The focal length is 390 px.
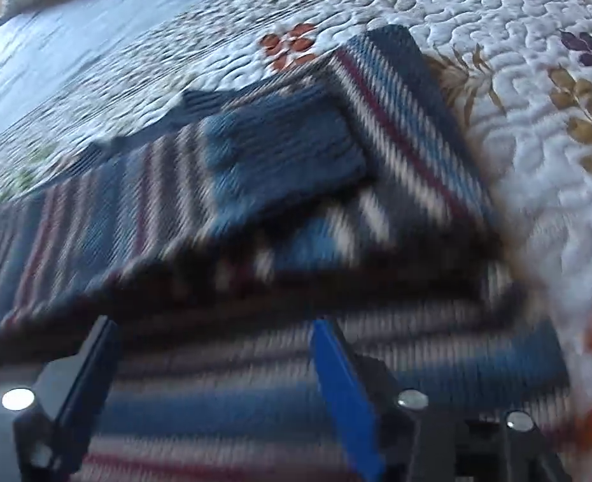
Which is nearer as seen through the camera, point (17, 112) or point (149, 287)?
point (149, 287)

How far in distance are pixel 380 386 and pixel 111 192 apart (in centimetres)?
25.8

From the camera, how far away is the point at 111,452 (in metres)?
0.18

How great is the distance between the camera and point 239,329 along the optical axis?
19.8 cm

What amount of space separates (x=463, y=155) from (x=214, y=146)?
157 mm

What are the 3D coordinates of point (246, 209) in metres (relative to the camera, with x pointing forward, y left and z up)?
(0.210, 0.027, 0.017)

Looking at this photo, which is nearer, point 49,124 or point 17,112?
point 49,124

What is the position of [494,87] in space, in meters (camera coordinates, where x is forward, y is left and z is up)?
(0.220, -0.136, 0.097)

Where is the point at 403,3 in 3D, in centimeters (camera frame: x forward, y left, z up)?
(29.4, -10.6, 20.6)

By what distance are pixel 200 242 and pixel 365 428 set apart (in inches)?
6.06

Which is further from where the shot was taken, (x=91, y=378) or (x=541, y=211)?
(x=541, y=211)

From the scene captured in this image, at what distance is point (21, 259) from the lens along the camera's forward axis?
0.912 ft

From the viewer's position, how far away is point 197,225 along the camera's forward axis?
216mm

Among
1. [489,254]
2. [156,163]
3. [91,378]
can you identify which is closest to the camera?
[91,378]

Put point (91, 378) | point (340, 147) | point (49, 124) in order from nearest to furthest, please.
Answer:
point (91, 378) → point (340, 147) → point (49, 124)

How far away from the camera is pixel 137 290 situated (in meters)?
0.22

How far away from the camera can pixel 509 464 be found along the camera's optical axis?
59mm

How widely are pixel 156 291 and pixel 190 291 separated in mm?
23

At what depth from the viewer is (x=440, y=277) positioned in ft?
0.56

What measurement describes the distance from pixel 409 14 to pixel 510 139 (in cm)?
15.9

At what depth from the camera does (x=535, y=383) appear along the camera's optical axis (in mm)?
132

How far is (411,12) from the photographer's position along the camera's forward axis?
285mm

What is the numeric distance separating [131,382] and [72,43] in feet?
2.43
